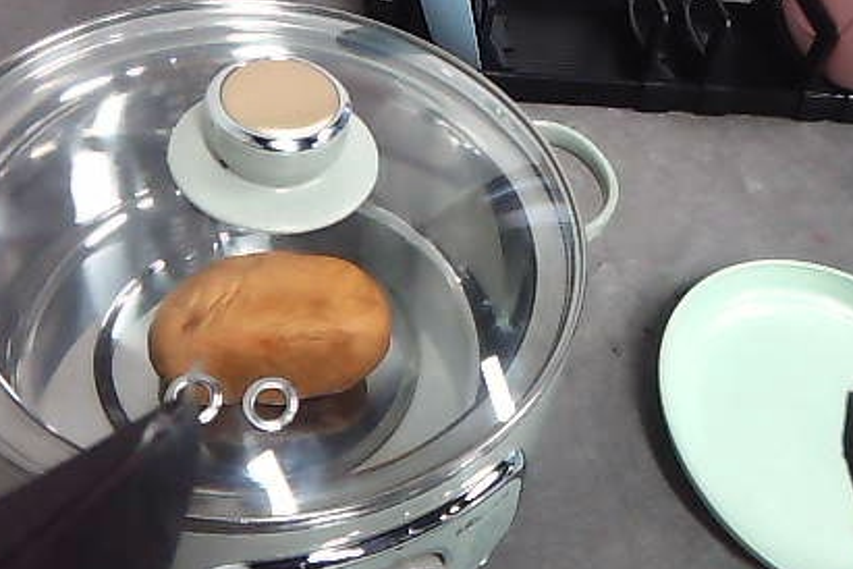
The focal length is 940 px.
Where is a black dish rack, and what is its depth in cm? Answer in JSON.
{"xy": [629, 46], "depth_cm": 69.4}
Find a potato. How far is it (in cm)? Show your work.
Pixel: (308, 318)
Endpoints: (151, 332), (391, 319)
Span in pixels = sqrt((391 - 151)**2 + (332 - 319)**2) = 240 px
Actual span ~ 9.3 cm
Distance from the camera = focal length * actual span / span in pixels = 940 * 9.3 / 240 = 36.4 cm
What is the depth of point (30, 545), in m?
0.087
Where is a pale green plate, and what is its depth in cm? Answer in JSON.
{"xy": [768, 343], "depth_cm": 54.9}
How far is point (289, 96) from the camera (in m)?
0.316
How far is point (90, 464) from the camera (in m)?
0.104
